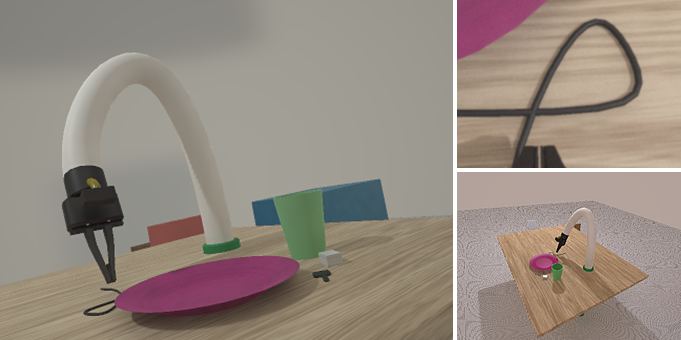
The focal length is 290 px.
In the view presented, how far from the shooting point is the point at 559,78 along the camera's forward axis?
15.6cm

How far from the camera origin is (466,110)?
14.3 centimetres

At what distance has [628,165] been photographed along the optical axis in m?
0.15

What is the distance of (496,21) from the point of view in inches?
5.44

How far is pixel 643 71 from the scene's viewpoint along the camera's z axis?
6.40 inches

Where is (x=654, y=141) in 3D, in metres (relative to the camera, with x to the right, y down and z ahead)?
(0.042, 0.028, 0.154)

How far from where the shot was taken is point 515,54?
0.16 m

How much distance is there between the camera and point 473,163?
14.1 centimetres

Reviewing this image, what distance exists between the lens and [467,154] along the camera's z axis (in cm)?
14.1

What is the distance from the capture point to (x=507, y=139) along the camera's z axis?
0.477 feet
